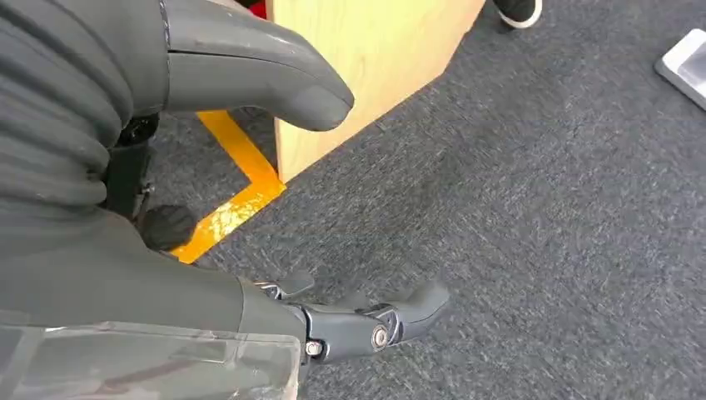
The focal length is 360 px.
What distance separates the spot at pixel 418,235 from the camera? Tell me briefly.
About 78.9 centimetres from the camera.
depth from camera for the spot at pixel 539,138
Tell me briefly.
About 93.2 centimetres.
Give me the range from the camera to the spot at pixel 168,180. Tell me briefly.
About 75.3 centimetres from the camera.
